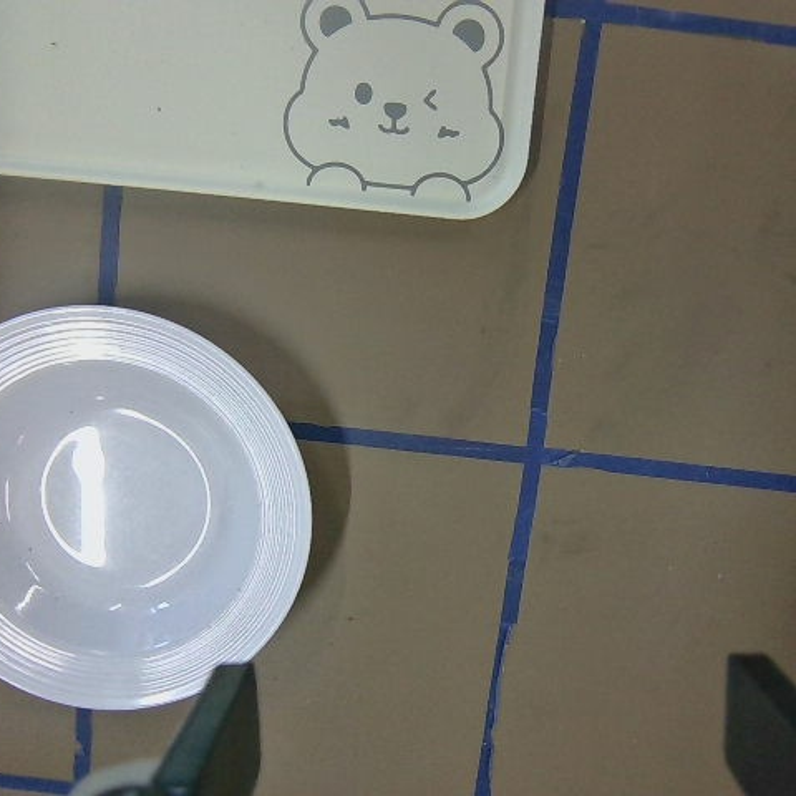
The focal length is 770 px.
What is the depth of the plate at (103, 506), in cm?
42.7
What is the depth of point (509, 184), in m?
0.411
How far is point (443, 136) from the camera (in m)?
0.408
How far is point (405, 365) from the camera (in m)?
0.429
